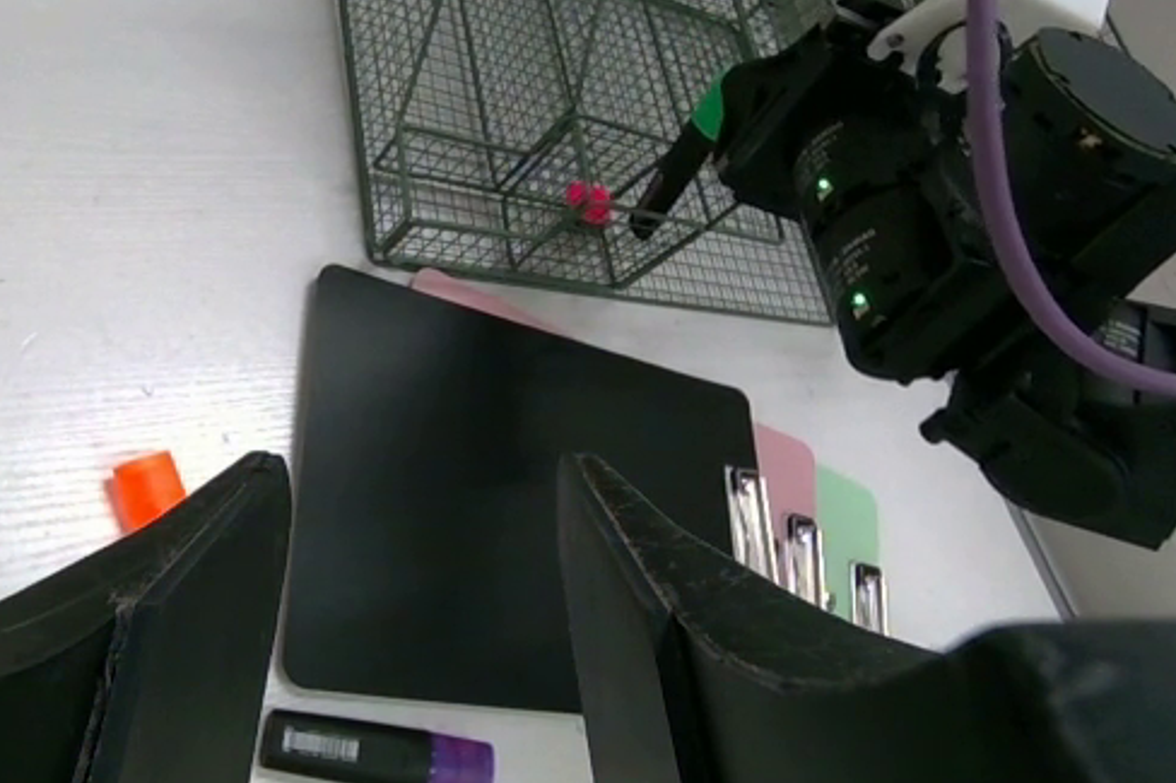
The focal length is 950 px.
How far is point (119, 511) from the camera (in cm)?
39.6
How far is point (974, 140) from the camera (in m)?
0.273
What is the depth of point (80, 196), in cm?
45.0
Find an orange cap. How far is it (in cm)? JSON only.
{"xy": [148, 487], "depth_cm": 39.4}
